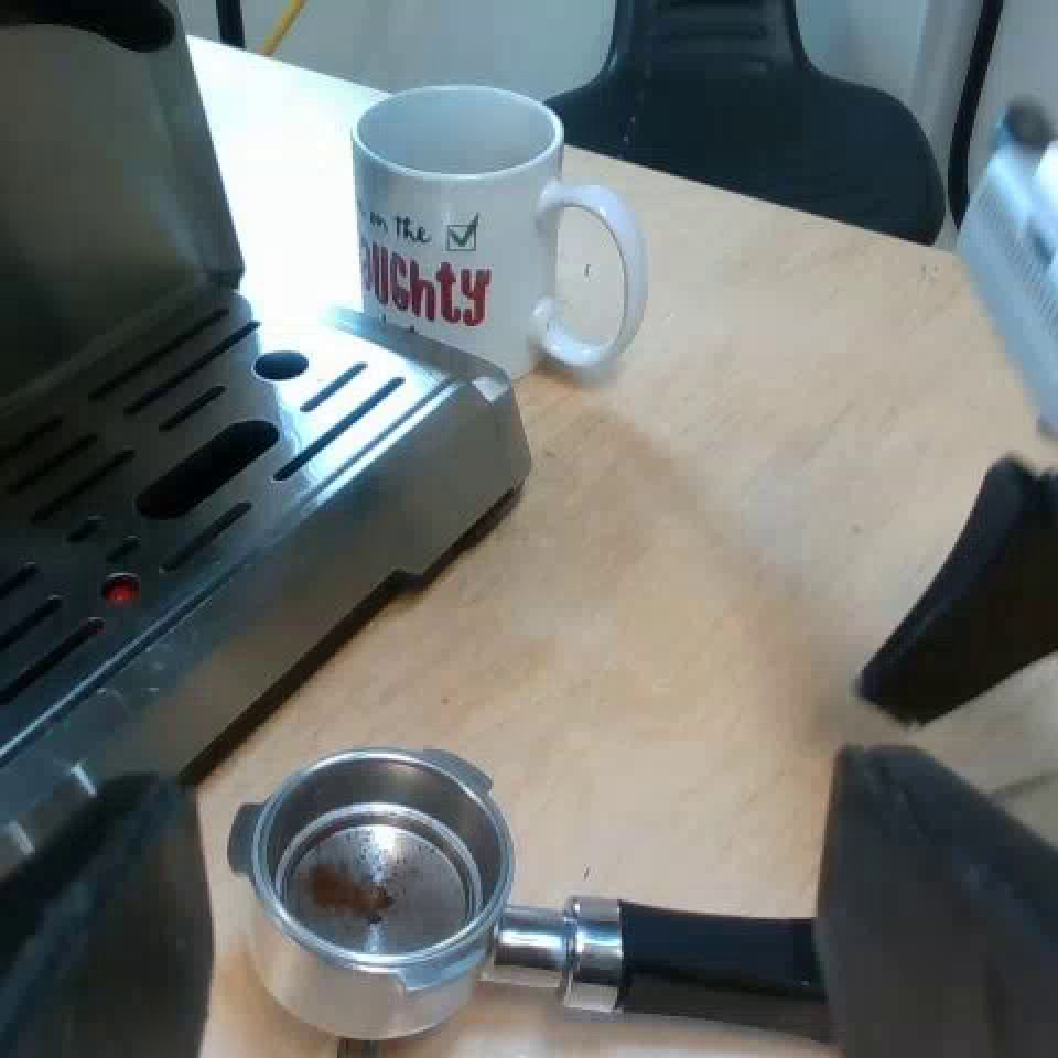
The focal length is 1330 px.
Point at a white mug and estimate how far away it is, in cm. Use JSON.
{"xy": [461, 192], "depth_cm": 48.3}
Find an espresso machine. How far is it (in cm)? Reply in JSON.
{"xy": [78, 505], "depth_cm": 40.0}
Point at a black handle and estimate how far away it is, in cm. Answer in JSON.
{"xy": [719, 968], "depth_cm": 31.3}
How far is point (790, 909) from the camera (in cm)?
36.1
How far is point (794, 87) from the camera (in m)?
1.40
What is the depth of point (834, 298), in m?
0.60
